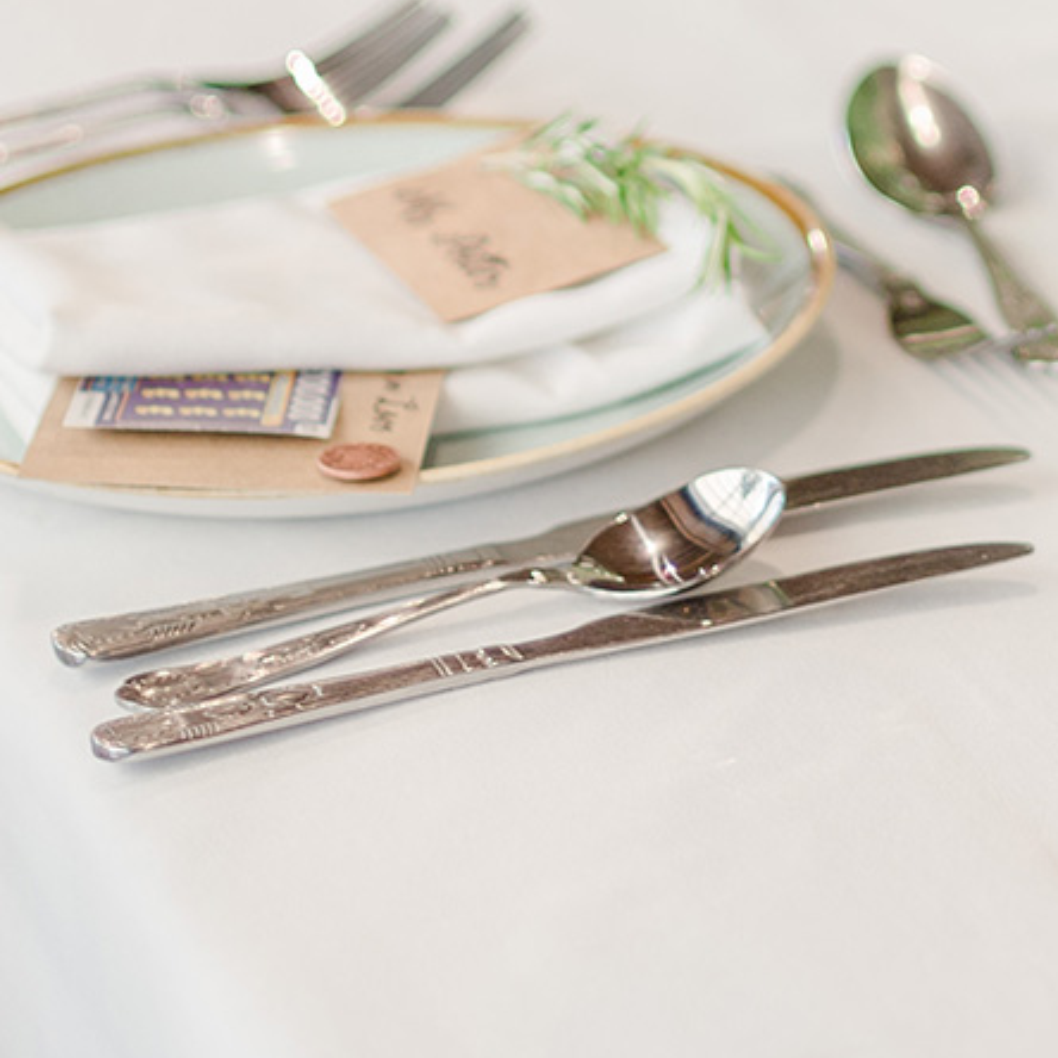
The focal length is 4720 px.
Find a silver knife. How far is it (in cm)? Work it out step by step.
Pixel: (449, 568)
Endpoints: (55, 644), (1023, 456)
Apparent span = sqrt((1023 - 55)^2 + (644 - 456)^2) = 986 px
True span: about 21.2 cm
Depth = focal length * true span / apparent span = 4720 * 21.2 / 986 = 101.5 cm
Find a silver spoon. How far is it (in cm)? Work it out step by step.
Pixel: (596, 568)
Endpoints: (120, 694), (785, 506)
Apparent span = sqrt((785 - 120)^2 + (694 - 506)^2) = 691 px
True span: about 15.0 cm
Depth = focal length * true span / apparent span = 4720 * 15.0 / 691 = 102.5 cm
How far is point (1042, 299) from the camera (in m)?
1.167
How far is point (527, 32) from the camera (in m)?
1.345
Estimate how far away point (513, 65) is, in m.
1.324
